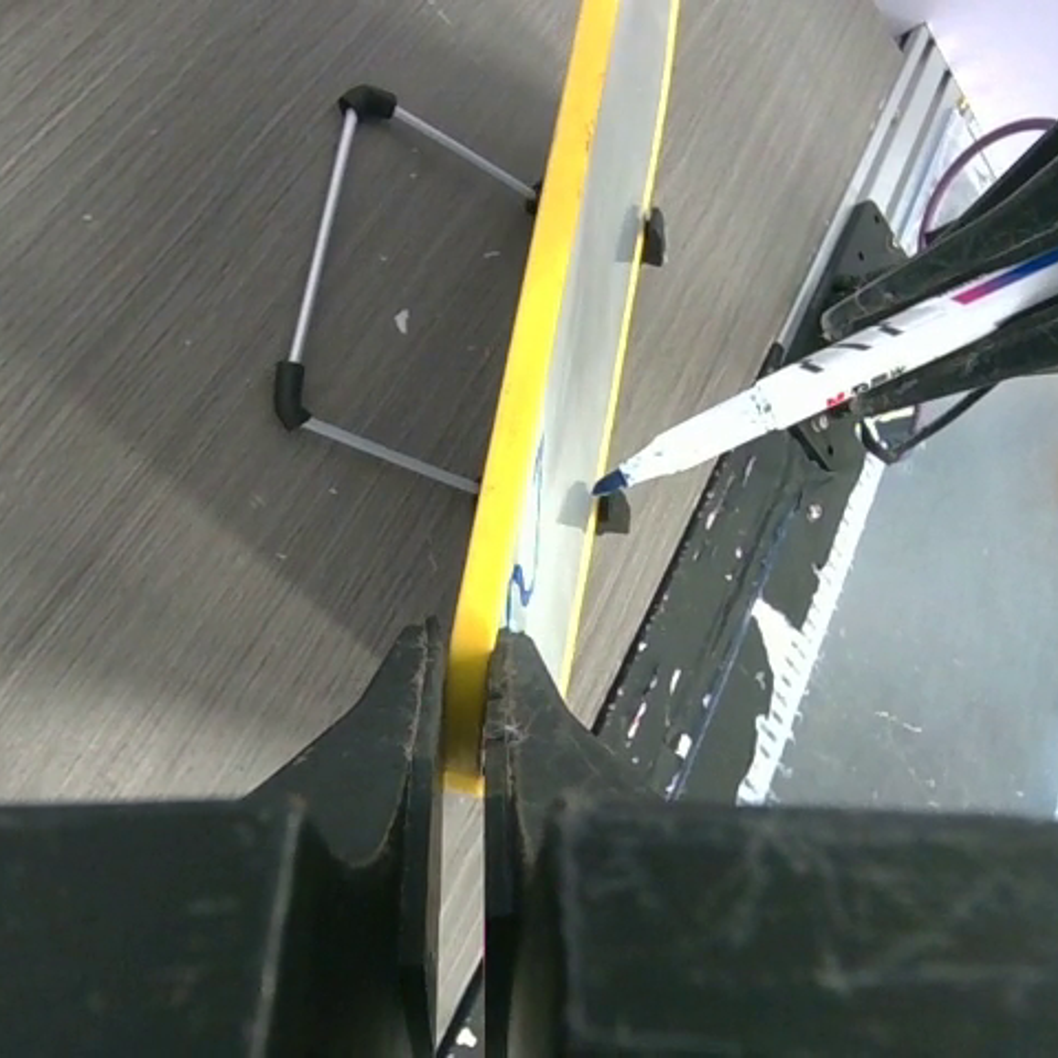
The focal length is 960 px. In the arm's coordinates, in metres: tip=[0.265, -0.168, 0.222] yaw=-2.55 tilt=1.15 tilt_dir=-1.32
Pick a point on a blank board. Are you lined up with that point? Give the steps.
Blank board: at (523, 474)
Spot straight below the gripper: (87, 673)
Error right in the image ≈ -0.003 m
Error up in the image ≈ 0.024 m
Image right, in the arm's axes = (cos(yaw), sin(yaw)) = (cos(-2.55), sin(-2.55)) = (-0.830, -0.558)
Image up, in the arm's axes = (-sin(yaw), cos(yaw)) = (0.558, -0.830)
Move = error right · image right + error up · image up = -0.003 · (-0.830, -0.558) + 0.024 · (0.558, -0.830) = (0.016, -0.018) m
New position = tip + move = (0.265, -0.168) + (0.016, -0.018) = (0.281, -0.186) m
Length of the move = √(0.016² + (-0.018)²) = 0.024 m
Lined up (within 0.02 m)? 0.024 ≥ 0.02, so no
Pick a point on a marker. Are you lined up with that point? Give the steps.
Marker: at (964, 314)
Spot straight below the gripper: (87, 673)
Error right in the image ≈ 0.074 m
Error up in the image ≈ 0.058 m
Image right, in the arm's axes = (cos(yaw), sin(yaw)) = (cos(-2.55), sin(-2.55)) = (-0.830, -0.558)
Image up, in the arm's axes = (-sin(yaw), cos(yaw)) = (0.558, -0.830)
Move = error right · image right + error up · image up = 0.074 · (-0.830, -0.558) + 0.058 · (0.558, -0.830) = (-0.029, -0.089) m
New position = tip + move = (0.265, -0.168) + (-0.029, -0.089) = (0.236, -0.257) m
Length of the move = √((-0.029)² + (-0.089)²) = 0.094 m
Lined up (within 0.02 m)? 0.094 ≥ 0.02, so no
